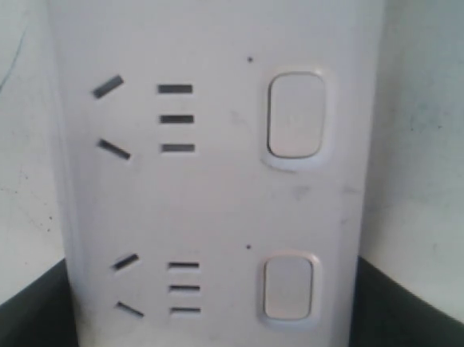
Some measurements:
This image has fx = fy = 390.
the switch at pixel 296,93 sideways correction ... Right by 0.5 in
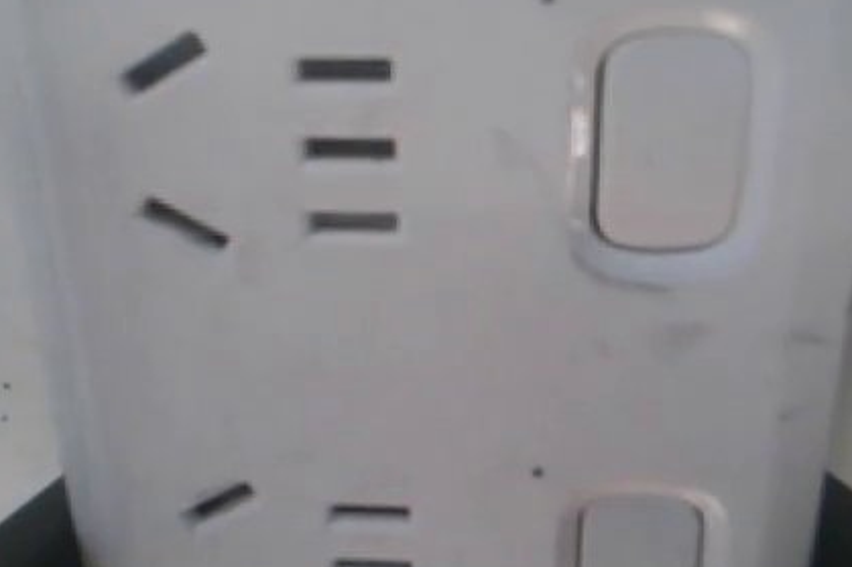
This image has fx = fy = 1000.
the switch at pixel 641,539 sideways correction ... Right by 0.6 in
